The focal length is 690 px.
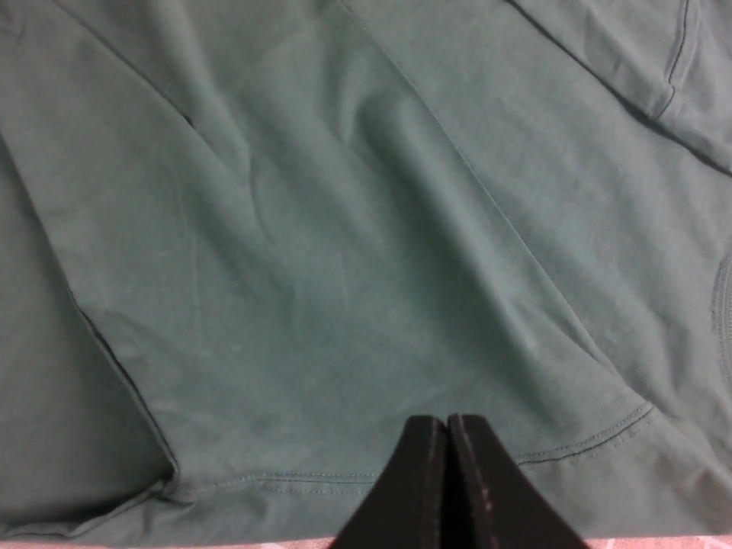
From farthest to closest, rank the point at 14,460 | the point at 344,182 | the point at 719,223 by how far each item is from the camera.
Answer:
1. the point at 719,223
2. the point at 344,182
3. the point at 14,460

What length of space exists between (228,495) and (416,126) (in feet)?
0.612

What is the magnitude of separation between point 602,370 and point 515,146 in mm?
119

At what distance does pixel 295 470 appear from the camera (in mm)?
288

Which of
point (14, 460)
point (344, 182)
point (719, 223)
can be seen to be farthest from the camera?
point (719, 223)

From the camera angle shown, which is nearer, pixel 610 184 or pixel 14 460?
pixel 14 460

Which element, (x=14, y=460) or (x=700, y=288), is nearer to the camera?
(x=14, y=460)

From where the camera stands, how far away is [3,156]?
29.9 cm

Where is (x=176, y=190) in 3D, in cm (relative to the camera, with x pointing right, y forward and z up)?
(-8.1, 30.8, 3.6)

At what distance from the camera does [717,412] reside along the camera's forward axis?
336 mm

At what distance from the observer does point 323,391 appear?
302mm

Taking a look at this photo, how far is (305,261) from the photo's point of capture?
0.313 meters

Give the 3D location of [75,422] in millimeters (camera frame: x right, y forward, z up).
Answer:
(-114, 284, -59)

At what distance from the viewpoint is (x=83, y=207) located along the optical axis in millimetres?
299

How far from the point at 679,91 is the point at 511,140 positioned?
10.5 cm

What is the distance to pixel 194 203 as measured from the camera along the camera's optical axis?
0.308 meters

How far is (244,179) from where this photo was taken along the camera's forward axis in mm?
315

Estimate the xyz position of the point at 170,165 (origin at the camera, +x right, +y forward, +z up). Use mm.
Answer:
(-84, 309, 47)

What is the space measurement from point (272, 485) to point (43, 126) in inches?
6.94

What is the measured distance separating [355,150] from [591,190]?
0.122m

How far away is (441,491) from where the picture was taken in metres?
0.089

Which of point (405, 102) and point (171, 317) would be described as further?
point (405, 102)

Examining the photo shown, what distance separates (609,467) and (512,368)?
0.196ft
